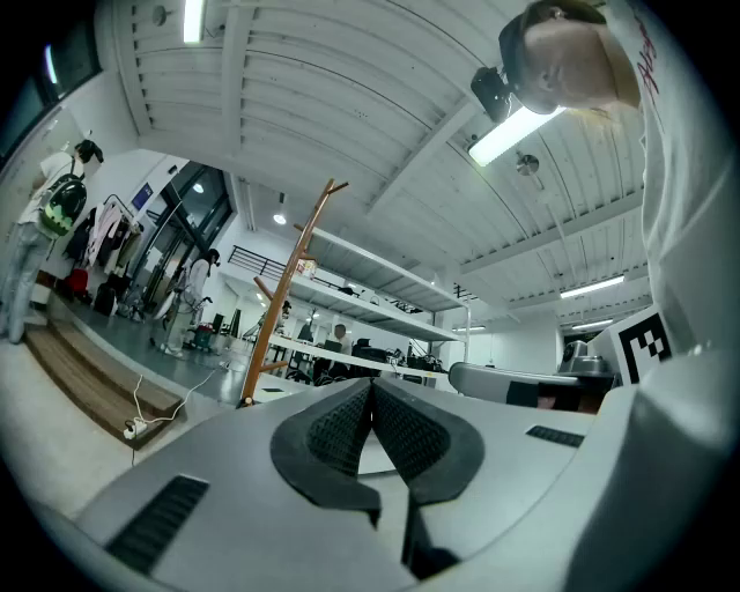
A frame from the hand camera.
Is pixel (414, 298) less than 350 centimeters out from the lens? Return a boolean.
True
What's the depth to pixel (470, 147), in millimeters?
993 millimeters.
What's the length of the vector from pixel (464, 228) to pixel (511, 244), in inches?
32.9 inches.
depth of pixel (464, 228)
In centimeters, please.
218.2 centimeters.
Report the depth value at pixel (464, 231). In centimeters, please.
224.6 centimeters.
